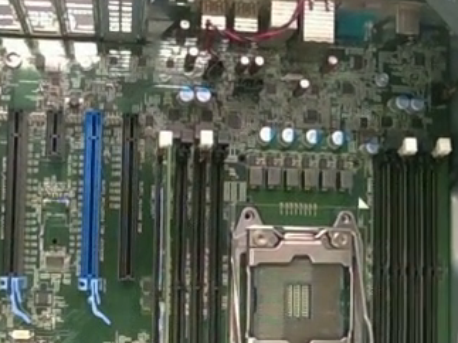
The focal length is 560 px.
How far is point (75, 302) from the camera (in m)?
0.305
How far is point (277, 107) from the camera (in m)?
0.320
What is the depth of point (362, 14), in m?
0.312
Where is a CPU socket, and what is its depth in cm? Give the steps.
Pixel: (299, 302)
Edge pixels: (231, 300), (365, 300)
Size in the image = 365 − 231 = 134 px
True size ≈ 7.8 cm
Depth = focal length × true size ÷ size in the image = 560 × 7.8 ÷ 134 = 32.6 cm
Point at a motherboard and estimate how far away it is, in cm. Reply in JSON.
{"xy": [142, 235], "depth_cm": 30.9}
